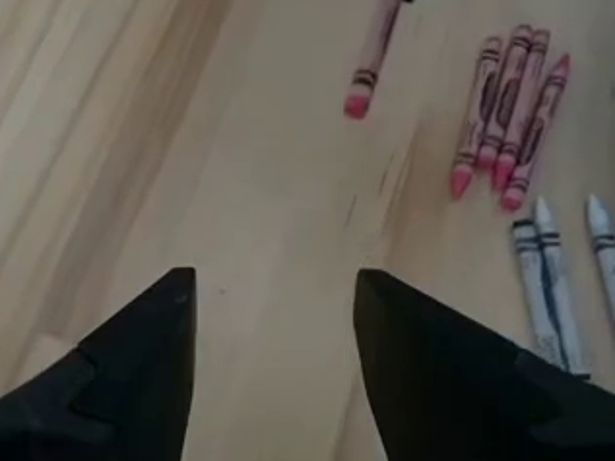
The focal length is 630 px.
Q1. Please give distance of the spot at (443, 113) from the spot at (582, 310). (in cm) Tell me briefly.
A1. Approximately 10.9 centimeters.

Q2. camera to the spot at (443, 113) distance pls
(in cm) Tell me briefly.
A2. Its depth is about 31.8 centimeters.

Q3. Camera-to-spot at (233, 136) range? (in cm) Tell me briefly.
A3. Roughly 30.4 centimeters.

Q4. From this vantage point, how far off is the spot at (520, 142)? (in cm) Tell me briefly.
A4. It's 31.3 centimeters away.

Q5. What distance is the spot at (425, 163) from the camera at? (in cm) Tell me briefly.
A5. Depth: 30.9 centimeters.

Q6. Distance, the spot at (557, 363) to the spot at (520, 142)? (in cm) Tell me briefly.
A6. Estimated: 10.2 centimeters.

